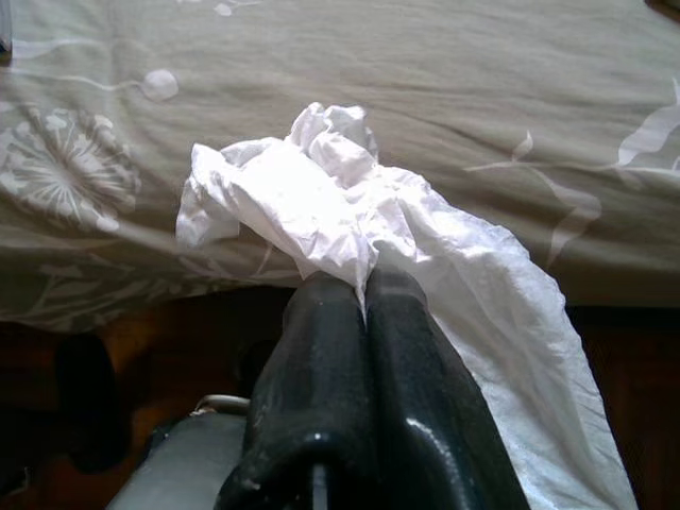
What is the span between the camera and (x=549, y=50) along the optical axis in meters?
0.270

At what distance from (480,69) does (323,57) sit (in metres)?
0.100

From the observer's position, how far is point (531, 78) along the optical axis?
0.269 meters

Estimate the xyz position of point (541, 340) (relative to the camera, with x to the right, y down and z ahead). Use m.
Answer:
(0.048, 0.021, 0.101)

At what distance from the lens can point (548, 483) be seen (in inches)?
3.85

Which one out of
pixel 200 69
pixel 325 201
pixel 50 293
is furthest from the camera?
pixel 50 293

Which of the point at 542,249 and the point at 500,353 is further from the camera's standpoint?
the point at 542,249

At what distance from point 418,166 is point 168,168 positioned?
159 mm

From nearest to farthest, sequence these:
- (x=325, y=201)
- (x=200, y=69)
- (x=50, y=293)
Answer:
(x=325, y=201) < (x=200, y=69) < (x=50, y=293)

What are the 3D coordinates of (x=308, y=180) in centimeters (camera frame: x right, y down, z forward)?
(-0.8, -1.8, 10.4)

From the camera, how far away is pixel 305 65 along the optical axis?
0.864ft

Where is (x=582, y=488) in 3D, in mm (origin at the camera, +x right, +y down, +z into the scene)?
(56, 54, 97)

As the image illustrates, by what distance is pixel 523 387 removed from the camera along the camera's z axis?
10.5cm

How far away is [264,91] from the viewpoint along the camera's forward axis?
0.860 feet

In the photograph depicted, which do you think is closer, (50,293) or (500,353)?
(500,353)

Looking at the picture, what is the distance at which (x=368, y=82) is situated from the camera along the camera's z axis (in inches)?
10.42

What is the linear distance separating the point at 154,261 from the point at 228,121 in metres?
0.108

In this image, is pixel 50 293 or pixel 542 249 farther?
pixel 50 293

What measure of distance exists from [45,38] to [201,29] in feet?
0.301

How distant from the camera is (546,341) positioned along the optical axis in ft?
0.329

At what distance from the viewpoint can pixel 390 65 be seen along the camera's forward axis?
0.872ft

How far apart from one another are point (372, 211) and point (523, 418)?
0.207 feet

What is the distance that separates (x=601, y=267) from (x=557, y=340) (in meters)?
0.224
